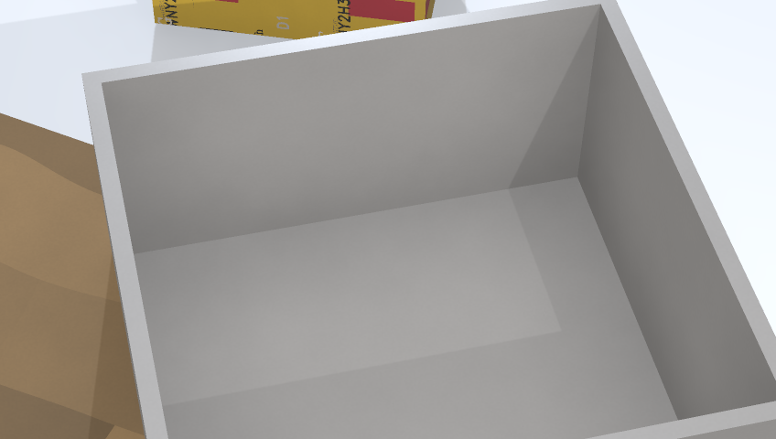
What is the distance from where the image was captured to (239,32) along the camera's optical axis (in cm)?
57.6

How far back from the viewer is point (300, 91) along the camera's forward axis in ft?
1.57

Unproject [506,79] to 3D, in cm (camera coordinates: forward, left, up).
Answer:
(49.4, -3.3, 3.9)

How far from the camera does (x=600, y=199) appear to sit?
51.3 cm

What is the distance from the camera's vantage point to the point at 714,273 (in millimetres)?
428

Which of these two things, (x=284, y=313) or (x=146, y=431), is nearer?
(x=146, y=431)

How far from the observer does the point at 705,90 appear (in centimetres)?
56.2

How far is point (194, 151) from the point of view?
486 mm

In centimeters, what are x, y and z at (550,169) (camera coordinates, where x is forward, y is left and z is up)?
(52.8, -4.8, 1.5)

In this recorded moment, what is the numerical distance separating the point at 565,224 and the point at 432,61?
7.1 cm

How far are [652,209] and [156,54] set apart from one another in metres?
0.18

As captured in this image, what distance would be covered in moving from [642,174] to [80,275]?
16.3 centimetres

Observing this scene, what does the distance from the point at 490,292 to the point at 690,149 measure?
8.7 cm

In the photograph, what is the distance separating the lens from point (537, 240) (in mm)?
517

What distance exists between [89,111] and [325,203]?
0.290 feet

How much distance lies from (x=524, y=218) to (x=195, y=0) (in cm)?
13.2

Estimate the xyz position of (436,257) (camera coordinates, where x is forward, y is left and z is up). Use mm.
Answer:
(512, -14, -11)

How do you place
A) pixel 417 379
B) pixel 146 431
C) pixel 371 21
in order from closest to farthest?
pixel 146 431, pixel 417 379, pixel 371 21

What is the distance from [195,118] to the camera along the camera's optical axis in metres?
0.48

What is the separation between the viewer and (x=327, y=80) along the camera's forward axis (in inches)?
18.80

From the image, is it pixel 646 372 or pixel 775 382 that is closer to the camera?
pixel 775 382

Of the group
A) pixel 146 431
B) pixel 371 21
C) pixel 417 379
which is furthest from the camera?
pixel 371 21
